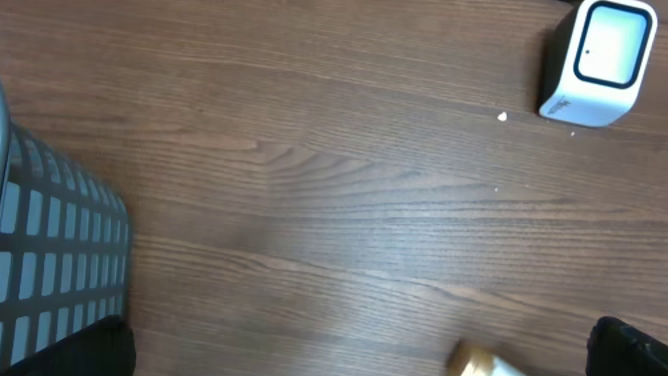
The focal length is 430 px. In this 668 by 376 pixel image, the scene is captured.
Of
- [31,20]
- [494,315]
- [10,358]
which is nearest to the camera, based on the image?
[10,358]

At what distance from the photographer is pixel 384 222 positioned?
19.00 inches

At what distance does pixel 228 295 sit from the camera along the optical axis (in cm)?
46.4

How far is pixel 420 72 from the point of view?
0.514 metres

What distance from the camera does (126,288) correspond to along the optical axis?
43.7 centimetres

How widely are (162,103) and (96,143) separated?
82 millimetres

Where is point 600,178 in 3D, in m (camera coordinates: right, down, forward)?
(0.318, -0.012, 0.500)

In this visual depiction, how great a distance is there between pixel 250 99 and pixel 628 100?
0.419 m

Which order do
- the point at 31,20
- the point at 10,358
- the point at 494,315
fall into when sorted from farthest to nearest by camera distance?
the point at 31,20 > the point at 494,315 > the point at 10,358

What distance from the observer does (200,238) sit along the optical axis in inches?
18.62

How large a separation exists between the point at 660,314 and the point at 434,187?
29.9 cm

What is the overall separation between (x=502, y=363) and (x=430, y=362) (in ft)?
0.243

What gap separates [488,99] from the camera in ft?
1.678

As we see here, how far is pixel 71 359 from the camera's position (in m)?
0.076

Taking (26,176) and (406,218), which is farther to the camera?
(406,218)

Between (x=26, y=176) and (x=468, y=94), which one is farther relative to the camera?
(x=468, y=94)

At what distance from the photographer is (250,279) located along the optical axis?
0.468m

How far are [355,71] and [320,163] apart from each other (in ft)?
0.390

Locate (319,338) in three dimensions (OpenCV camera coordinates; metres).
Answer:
(-0.015, 0.159, 0.460)

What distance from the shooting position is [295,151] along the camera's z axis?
493 mm

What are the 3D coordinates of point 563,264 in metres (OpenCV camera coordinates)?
(0.262, 0.088, 0.481)

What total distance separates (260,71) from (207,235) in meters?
0.196

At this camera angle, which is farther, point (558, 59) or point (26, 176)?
point (558, 59)
